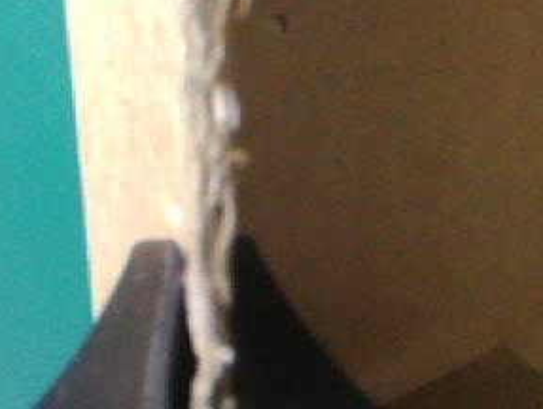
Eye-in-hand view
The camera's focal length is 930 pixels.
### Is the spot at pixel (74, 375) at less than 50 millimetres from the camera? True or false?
false

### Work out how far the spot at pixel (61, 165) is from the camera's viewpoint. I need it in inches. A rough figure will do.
It's about 20 inches away.

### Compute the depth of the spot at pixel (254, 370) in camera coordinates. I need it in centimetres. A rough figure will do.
Maybe 9 centimetres.

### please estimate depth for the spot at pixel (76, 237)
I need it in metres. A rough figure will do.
0.51 metres.

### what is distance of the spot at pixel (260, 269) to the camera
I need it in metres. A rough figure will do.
Roughly 0.11 metres.

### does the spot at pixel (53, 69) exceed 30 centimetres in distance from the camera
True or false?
true

